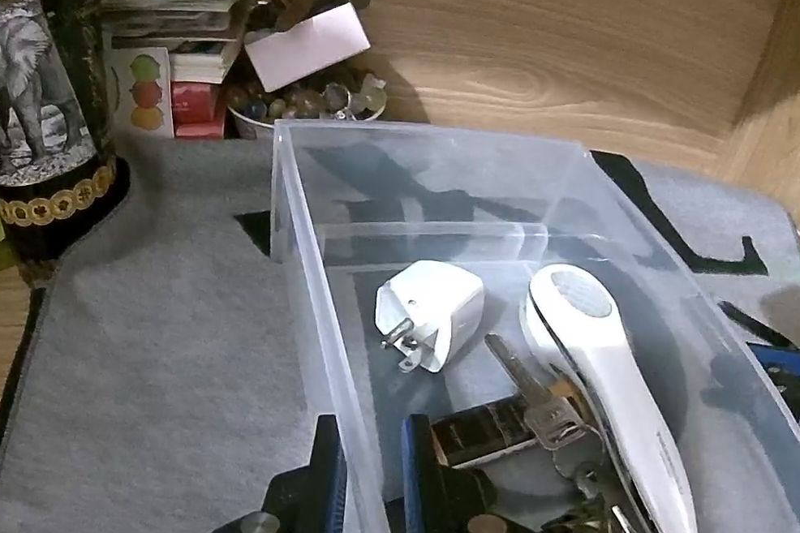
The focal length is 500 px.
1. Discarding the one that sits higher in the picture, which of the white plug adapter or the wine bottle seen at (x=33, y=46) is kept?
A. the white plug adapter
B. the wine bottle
A
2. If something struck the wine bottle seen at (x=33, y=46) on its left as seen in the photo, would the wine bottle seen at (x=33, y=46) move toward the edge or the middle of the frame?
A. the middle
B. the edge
A
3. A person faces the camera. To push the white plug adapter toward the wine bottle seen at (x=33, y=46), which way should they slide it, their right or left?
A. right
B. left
A
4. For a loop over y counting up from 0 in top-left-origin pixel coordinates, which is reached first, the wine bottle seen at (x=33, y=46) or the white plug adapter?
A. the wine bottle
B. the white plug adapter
A
